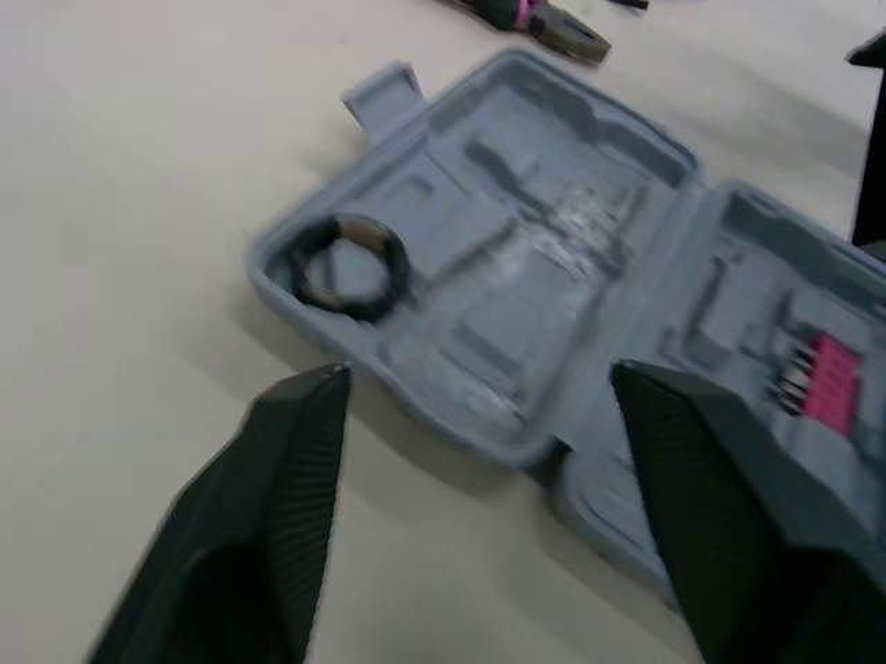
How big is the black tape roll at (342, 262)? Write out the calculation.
True span: about 4.3 cm
Endpoints: (290, 247), (407, 282)
Span in pixels = sqrt((407 - 290)^2 + (282 - 247)^2) = 122 px
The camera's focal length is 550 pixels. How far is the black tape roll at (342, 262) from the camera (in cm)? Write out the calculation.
Depth = focal length * true span / span in pixels = 550 * 4.3 / 122 = 19.4 cm
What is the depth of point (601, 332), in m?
0.200
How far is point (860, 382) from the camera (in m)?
0.213
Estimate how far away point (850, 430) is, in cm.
20.0
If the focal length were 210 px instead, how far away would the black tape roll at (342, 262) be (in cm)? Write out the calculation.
Depth = focal length * true span / span in pixels = 210 * 4.3 / 122 = 7.4 cm
